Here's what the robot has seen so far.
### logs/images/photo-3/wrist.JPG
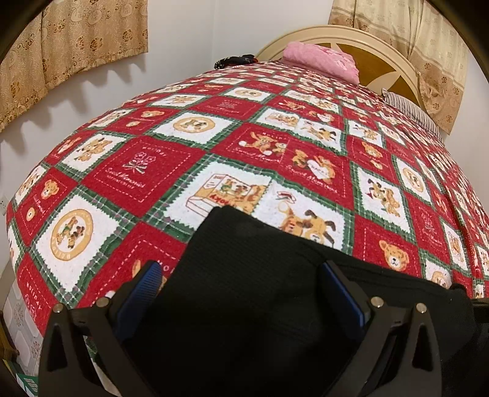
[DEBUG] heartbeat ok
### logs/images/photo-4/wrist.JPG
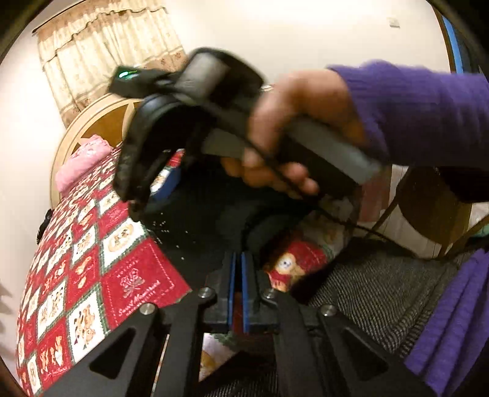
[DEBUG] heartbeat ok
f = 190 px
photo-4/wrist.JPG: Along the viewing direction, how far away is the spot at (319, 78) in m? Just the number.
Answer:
0.075
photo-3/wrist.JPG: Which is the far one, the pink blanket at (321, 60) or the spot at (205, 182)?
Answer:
pink blanket at (321, 60)
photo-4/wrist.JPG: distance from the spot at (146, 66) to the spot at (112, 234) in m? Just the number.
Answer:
2.003
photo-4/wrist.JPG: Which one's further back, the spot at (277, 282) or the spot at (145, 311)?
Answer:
spot at (277, 282)
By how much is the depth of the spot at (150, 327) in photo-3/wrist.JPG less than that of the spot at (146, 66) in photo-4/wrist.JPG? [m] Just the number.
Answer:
1.261
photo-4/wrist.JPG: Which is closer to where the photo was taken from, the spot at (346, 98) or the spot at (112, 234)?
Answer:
spot at (346, 98)
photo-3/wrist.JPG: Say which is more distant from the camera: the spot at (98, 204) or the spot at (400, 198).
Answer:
spot at (400, 198)
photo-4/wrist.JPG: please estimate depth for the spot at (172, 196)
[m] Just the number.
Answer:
0.196
